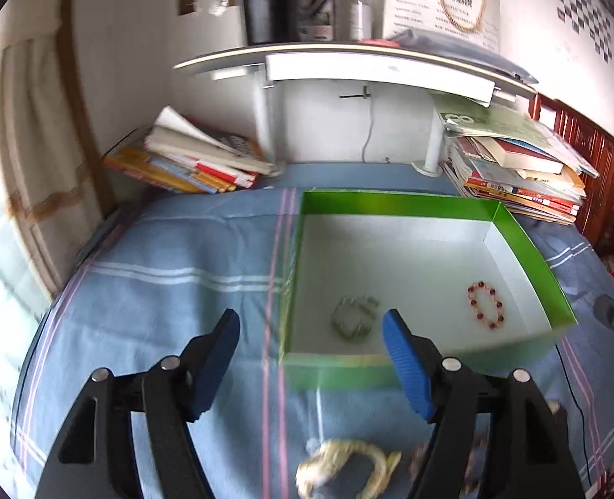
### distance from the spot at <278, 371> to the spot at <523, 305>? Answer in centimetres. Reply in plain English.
The actual distance between the spot at <278, 371> and the spot at <523, 305> is close to 29.0 cm.

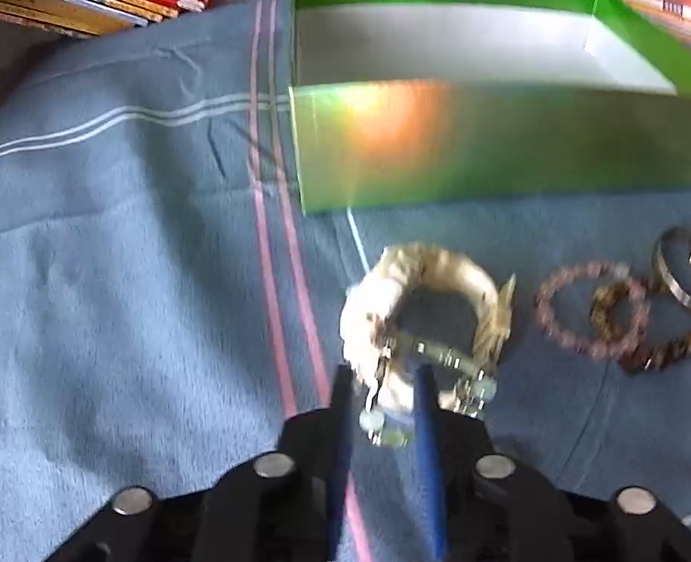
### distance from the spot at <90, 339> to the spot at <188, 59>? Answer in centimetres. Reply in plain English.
The actual distance between the spot at <90, 339> and the spot at <188, 59> is close to 27.6 cm.

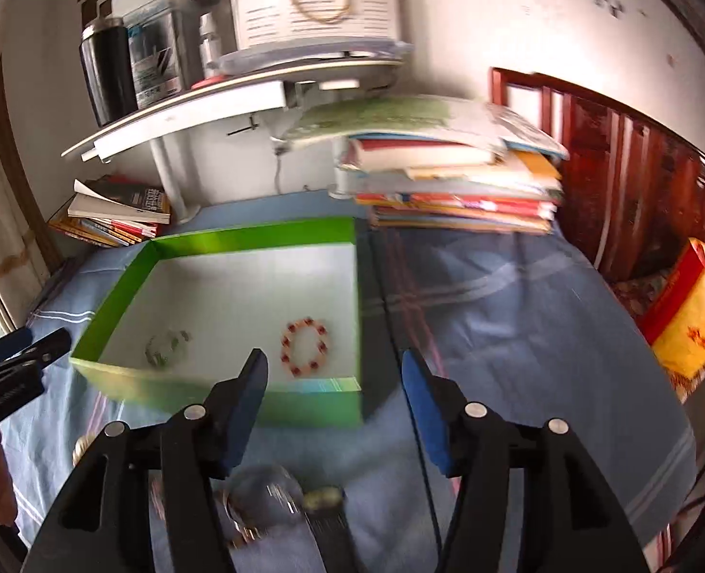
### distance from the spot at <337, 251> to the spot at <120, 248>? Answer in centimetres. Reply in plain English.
The actual distance between the spot at <337, 251> and the spot at <120, 248> is close to 45.8 cm.

